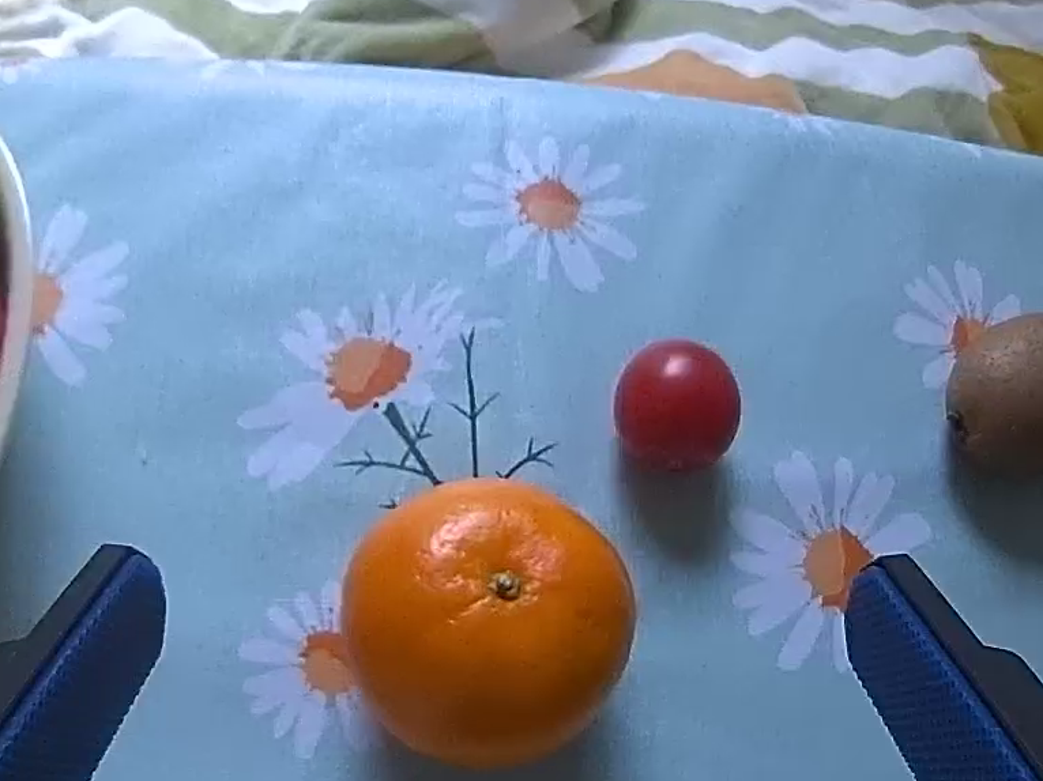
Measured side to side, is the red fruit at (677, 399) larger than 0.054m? nope
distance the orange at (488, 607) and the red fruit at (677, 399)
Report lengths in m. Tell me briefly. Taking depth into account, the orange at (488, 607) and the red fruit at (677, 399) are 0.075m apart.
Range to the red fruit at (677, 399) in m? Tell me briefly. From where the picture was taken, the red fruit at (677, 399) is about 0.194m away.
